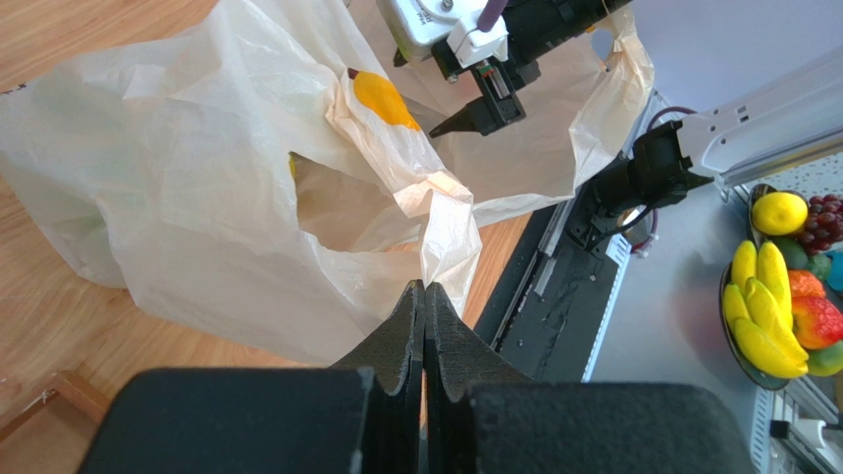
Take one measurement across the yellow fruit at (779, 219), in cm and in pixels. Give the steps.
Actual span ~ 7.7 cm
Edges: (779, 192), (779, 235)
Apparent span = 235 - 192 = 43 px
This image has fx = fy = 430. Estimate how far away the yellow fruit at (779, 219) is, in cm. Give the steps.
Distance from the camera = focal length * actual span / apparent span = 430 * 7.7 / 43 = 77.0 cm
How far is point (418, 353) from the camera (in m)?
0.09
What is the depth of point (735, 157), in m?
0.45
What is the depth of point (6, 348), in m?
0.28
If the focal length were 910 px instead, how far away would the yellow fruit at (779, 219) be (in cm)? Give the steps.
Distance from the camera = focal length * actual span / apparent span = 910 * 7.7 / 43 = 163.0 cm
